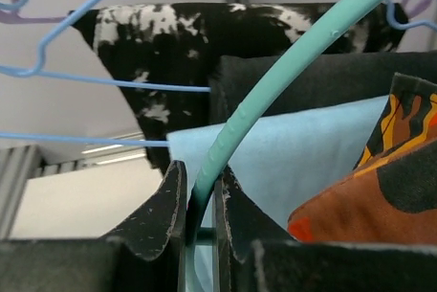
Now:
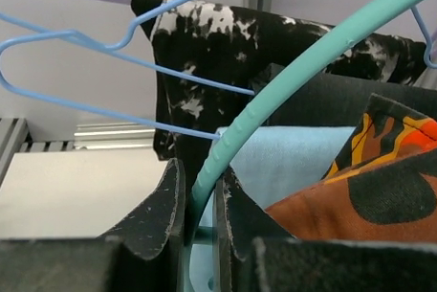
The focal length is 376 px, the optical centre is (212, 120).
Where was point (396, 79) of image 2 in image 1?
[373, 48]
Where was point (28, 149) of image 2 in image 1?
[42, 174]
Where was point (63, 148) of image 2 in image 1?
[74, 168]
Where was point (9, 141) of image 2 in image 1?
[22, 168]
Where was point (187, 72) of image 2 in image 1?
[140, 79]
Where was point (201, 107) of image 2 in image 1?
[167, 112]
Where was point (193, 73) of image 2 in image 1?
[147, 79]
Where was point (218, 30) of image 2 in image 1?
[162, 31]
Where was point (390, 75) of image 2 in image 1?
[364, 44]
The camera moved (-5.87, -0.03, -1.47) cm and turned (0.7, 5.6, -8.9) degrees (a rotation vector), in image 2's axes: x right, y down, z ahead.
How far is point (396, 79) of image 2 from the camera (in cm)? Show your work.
Match in image 1: (373, 48)
Lens distortion: small
Without the rotation = (373, 48) rotated by (-0.7, -5.6, 8.9) degrees = (339, 77)
Parallax in x = 339 - 396 = -57 px
Pixels from centre = 339 - 212 = 127 px
Depth = (focal length * move right - pixels from centre * move ahead) / parallax = (376 * (-5.87) - 127 * (-1.47)) / (-57) = (-2207.12 - (-186.69)) / (-57) = -2020.43 / (-57) = 35.4 cm
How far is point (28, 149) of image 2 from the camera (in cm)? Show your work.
Match in image 1: (42, 174)
Lens distortion: small
Without the rotation = (42, 174) rotated by (-0.7, -5.6, 8.9) degrees = (-12, 150)
Parallax in x = -12 - 28 = -40 px
Pixels from centre = -12 - 212 = -224 px
Depth = (focal length * move right - pixels from centre * move ahead) / parallax = (376 * (-5.87) - (-224) * (-1.47)) / (-40) = (-2207.12 - 329.28) / (-40) = -2536.4 / (-40) = 63.4 cm
